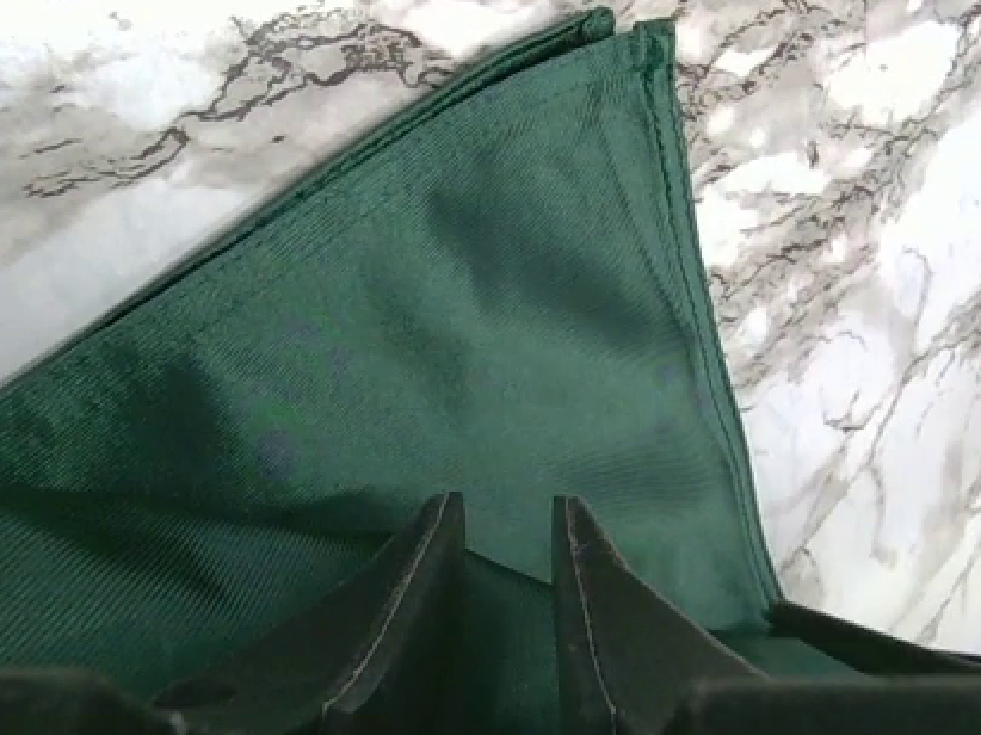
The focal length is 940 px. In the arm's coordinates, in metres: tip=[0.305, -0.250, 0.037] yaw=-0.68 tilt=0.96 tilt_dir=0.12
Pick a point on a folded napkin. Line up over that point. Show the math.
Folded napkin: pixel (421, 342)
Where the gripper would land: (426, 488)
Offset right in the image ≈ -0.001 m
Offset up in the image ≈ 0.026 m
Image right, in the arm's axes = (cos(yaw), sin(yaw)) = (cos(-0.68), sin(-0.68)) = (0.778, -0.629)
Image up, in the arm's axes = (-sin(yaw), cos(yaw)) = (0.629, 0.778)
Move = offset right · image right + offset up · image up = -0.001 · (0.778, -0.629) + 0.026 · (0.629, 0.778) = (0.016, 0.021) m
Target = tip + move = (0.305, -0.250) + (0.016, 0.021) = (0.321, -0.229) m
Length of the move = √(0.016² + 0.021²) = 0.026 m
Lined up to begin with (within 0.02 m)? 0.026 ≥ 0.02, so no
